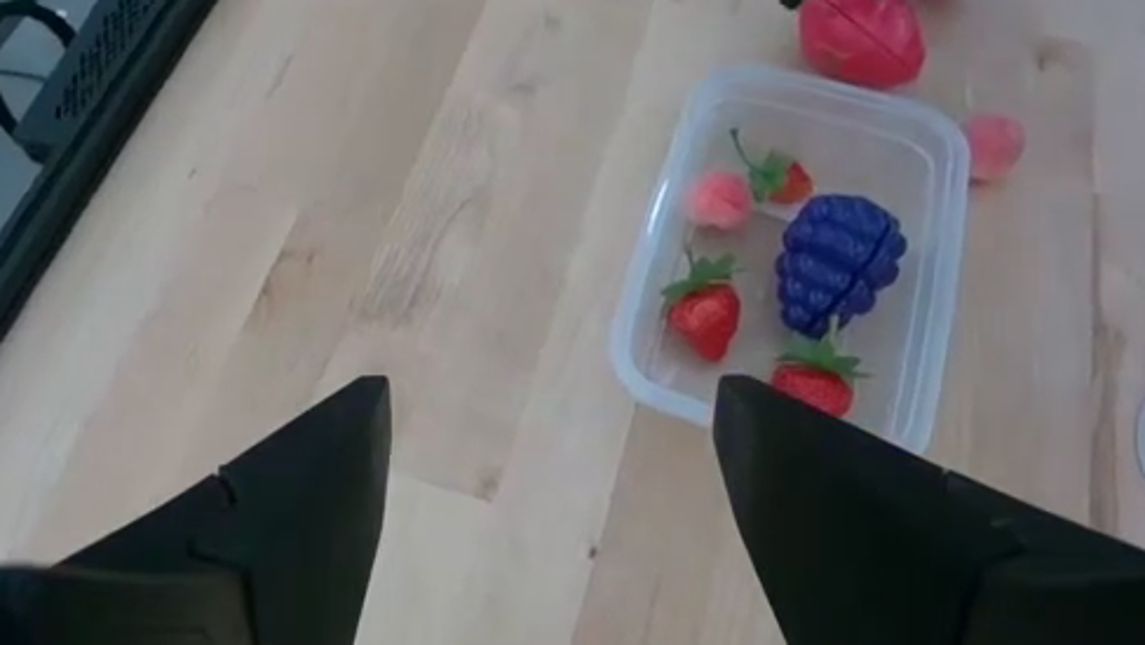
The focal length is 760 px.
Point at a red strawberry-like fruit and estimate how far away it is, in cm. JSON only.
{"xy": [705, 303], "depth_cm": 32.8}
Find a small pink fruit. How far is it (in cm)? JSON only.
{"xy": [996, 134], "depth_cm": 36.2}
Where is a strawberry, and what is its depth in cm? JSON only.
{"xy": [777, 174], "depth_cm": 36.6}
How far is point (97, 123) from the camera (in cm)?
40.6
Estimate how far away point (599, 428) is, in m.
0.337
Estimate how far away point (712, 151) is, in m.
0.365
